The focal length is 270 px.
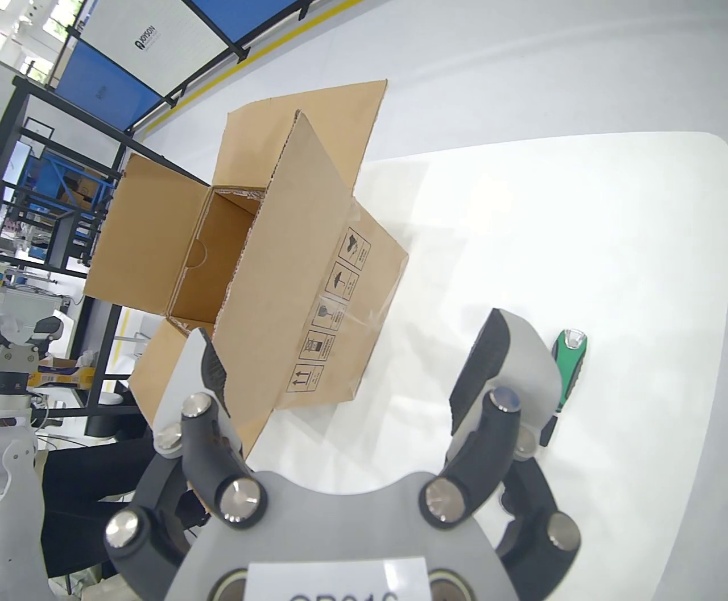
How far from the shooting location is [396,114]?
134.8 cm

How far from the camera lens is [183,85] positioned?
2.84m

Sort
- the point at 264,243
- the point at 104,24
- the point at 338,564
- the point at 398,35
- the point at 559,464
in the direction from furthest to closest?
the point at 104,24 > the point at 398,35 > the point at 559,464 > the point at 264,243 > the point at 338,564

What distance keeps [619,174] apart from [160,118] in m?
4.66

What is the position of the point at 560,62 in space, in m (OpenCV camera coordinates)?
(0.818, -0.947, 0.967)

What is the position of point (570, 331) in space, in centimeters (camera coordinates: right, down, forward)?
(21.8, 3.1, 26.7)

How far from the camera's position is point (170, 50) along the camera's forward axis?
2.42m

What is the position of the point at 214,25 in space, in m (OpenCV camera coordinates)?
(-1.193, -2.369, 2.136)

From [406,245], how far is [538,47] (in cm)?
134.4

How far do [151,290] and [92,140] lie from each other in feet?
15.41

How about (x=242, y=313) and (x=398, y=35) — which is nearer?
(x=242, y=313)

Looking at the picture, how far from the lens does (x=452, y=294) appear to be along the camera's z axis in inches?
14.45

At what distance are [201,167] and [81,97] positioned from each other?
2.57m

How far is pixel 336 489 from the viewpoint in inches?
15.90

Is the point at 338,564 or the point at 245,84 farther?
the point at 245,84

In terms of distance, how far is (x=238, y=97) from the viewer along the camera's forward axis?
2304mm

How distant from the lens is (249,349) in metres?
0.23

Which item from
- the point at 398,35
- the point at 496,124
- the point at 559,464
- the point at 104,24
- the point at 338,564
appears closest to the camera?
the point at 338,564

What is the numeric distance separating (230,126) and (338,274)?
32.4cm

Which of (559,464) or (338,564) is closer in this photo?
(338,564)

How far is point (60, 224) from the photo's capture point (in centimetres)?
146.9

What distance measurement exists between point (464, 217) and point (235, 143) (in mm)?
354

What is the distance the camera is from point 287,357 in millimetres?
273
